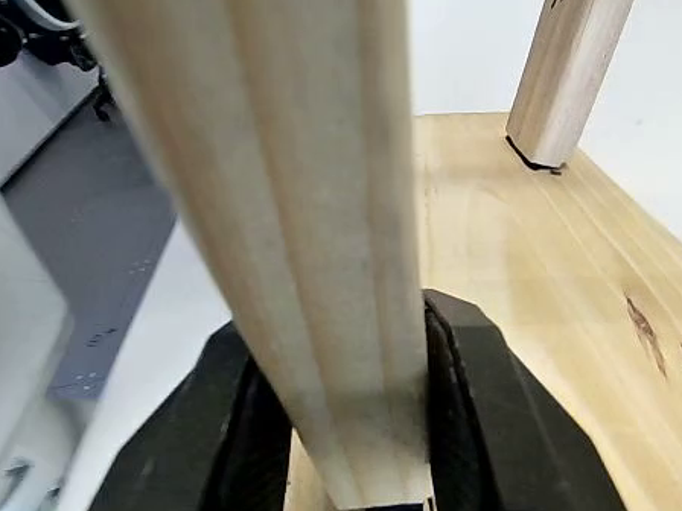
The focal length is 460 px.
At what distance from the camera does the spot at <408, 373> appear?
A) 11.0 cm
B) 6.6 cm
B)
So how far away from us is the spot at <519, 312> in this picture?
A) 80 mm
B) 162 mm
B)
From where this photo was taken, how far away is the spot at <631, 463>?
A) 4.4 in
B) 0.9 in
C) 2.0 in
A)
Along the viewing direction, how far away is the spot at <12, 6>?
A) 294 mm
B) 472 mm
A)
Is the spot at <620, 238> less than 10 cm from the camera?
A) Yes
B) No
B)
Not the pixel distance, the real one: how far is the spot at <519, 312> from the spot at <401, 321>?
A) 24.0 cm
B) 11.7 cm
B)
